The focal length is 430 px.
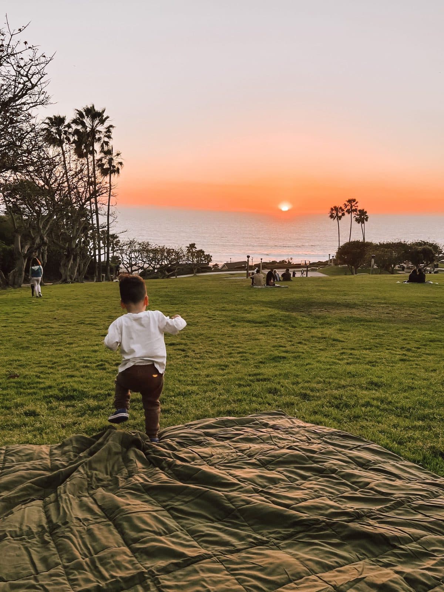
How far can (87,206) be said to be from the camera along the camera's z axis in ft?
133

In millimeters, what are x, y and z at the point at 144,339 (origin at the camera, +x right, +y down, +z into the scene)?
(-801, 451, 4387)

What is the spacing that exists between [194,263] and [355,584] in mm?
68867

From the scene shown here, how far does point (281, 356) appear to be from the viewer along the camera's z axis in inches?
353

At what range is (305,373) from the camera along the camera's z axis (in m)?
7.62

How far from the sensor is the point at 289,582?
2287 mm

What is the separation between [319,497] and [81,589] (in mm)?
1720

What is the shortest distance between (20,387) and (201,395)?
2.99 meters

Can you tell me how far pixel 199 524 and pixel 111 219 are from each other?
50611 millimetres

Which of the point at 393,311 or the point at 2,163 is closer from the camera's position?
the point at 2,163

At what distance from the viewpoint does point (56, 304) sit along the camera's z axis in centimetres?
1758

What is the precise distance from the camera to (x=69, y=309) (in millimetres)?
16156

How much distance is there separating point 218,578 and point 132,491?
1.18m

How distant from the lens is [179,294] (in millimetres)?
20703

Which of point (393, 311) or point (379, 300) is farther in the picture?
point (379, 300)

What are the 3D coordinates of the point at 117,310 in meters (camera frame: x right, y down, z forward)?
(-3.82, 0.55, 15.52)

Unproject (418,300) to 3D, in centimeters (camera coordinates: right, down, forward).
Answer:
(841, 18, 1828)

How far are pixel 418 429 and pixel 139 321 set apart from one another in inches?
141

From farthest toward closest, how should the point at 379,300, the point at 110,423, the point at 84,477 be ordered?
the point at 379,300, the point at 110,423, the point at 84,477

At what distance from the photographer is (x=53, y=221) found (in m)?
33.4

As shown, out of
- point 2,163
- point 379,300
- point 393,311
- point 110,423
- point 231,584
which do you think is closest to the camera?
point 231,584

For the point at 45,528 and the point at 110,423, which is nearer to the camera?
the point at 45,528

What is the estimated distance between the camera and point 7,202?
1697 centimetres
